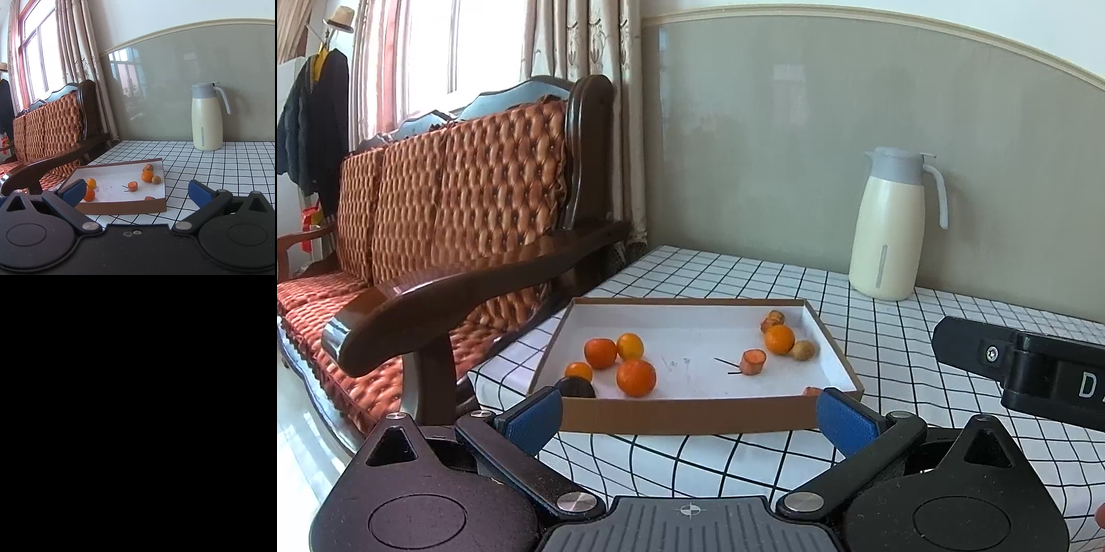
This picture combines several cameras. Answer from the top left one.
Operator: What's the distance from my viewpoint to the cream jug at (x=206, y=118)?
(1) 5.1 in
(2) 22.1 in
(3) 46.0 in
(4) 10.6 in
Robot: 2
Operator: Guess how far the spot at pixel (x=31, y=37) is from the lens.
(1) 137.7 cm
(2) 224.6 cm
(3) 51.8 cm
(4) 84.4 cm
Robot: 1
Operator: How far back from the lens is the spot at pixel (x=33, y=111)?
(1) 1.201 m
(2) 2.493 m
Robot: 1
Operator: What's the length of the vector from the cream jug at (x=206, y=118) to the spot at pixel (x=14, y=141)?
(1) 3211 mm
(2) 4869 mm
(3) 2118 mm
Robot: 3
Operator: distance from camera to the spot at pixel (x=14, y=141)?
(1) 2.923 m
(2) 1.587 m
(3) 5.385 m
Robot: 2
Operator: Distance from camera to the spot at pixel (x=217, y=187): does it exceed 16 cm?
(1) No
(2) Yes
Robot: 2
